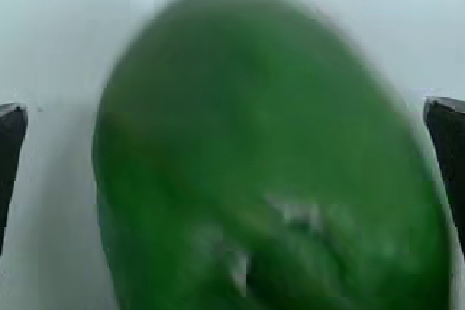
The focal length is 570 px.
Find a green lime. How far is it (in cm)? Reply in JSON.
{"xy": [271, 226], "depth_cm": 7.2}
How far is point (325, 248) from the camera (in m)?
0.071
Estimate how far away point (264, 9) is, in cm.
9.7
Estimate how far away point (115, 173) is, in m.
0.088
